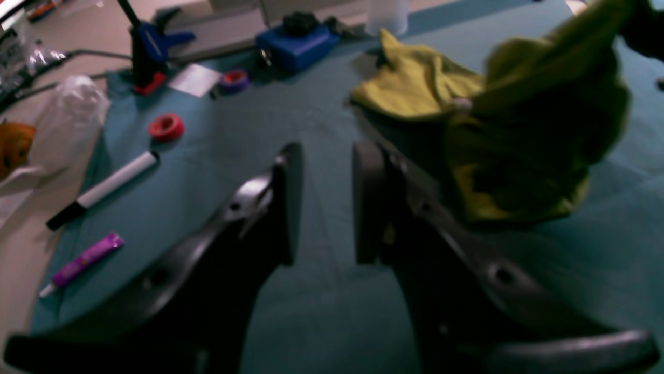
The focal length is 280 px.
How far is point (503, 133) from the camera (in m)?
0.268
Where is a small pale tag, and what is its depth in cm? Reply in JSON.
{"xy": [461, 104], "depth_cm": 27.8}
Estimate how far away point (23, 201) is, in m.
0.376
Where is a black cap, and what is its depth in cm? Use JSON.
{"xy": [65, 216], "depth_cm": 33.5}
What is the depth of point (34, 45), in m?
0.631
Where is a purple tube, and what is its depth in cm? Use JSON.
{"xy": [83, 262], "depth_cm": 29.4}
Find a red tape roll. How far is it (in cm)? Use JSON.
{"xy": [166, 127], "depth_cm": 43.3}
